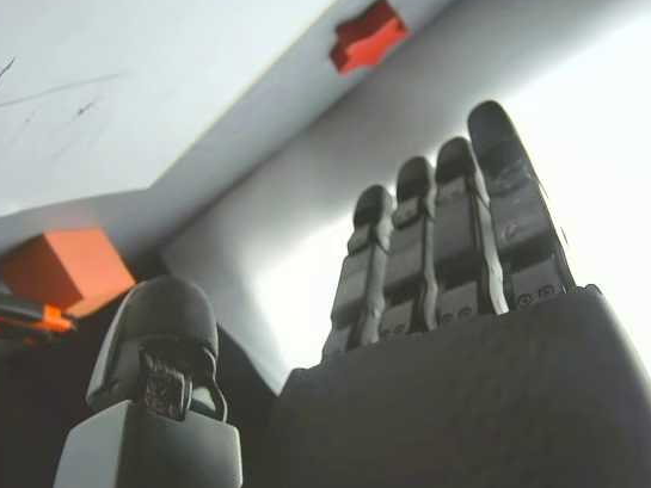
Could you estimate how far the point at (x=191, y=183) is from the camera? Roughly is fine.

42 centimetres.

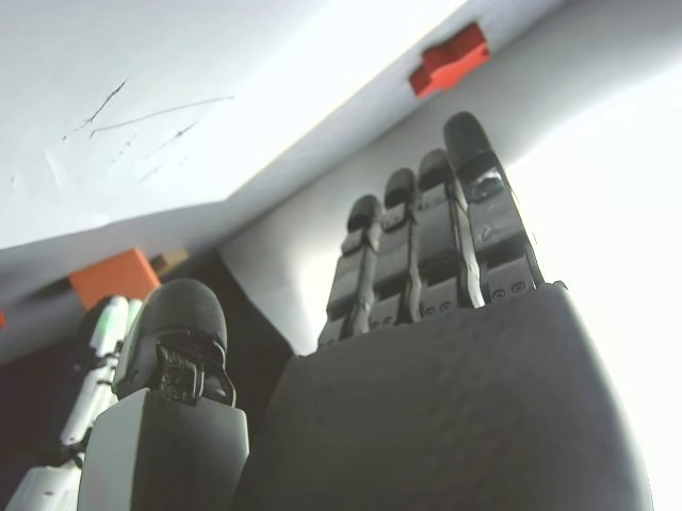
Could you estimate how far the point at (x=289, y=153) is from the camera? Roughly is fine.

29 centimetres.

